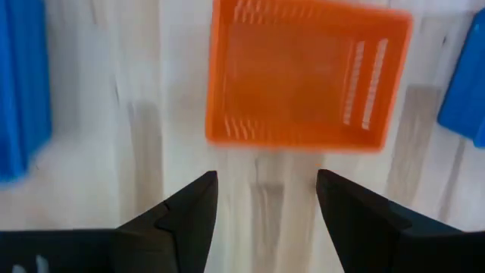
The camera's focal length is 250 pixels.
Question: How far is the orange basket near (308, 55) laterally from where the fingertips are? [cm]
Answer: right by 5.2 centimeters

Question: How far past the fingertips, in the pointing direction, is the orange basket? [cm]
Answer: 15.7 centimeters

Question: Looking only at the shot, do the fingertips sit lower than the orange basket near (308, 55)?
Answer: yes

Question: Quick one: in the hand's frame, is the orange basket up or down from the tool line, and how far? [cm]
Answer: up by 5.0 centimeters

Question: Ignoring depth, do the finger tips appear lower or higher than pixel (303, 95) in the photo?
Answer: lower

